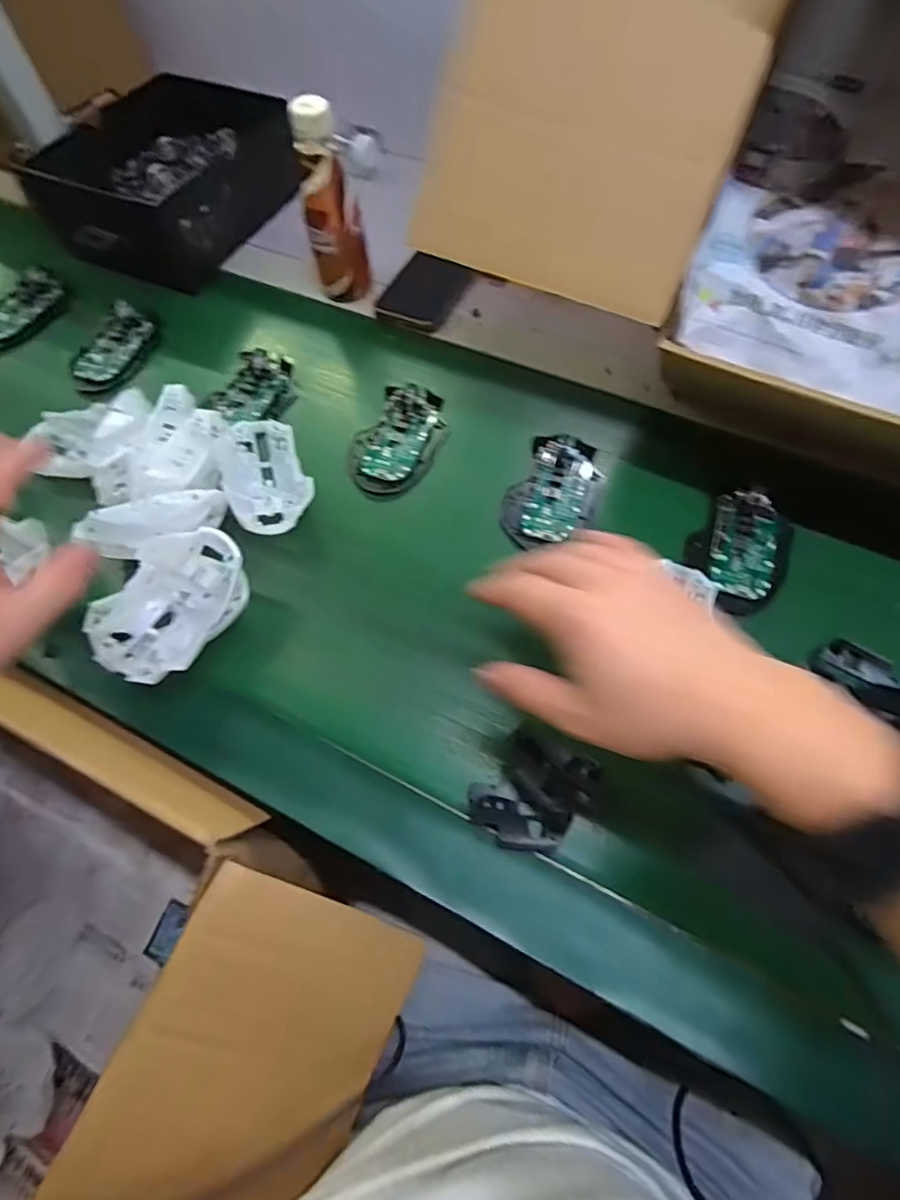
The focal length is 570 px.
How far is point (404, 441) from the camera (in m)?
0.50
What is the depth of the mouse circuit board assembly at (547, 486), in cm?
48.4
